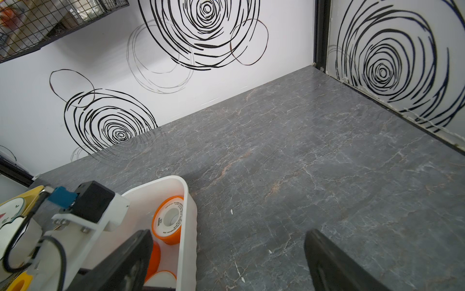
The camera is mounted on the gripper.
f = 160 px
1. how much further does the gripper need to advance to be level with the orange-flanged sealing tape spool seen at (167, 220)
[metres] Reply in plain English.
The forward offset of the orange-flanged sealing tape spool seen at (167, 220) from the gripper's fingertips along the approach axis is 0.135m.
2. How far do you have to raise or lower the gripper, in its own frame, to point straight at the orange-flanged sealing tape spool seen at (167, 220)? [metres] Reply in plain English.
The up/down offset of the orange-flanged sealing tape spool seen at (167, 220) from the tool axis, in the end effector's frame, is 0.149m down.
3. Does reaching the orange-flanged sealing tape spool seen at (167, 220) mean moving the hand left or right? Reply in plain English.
In the photo, the orange-flanged sealing tape spool seen at (167, 220) is found to the left of the gripper.
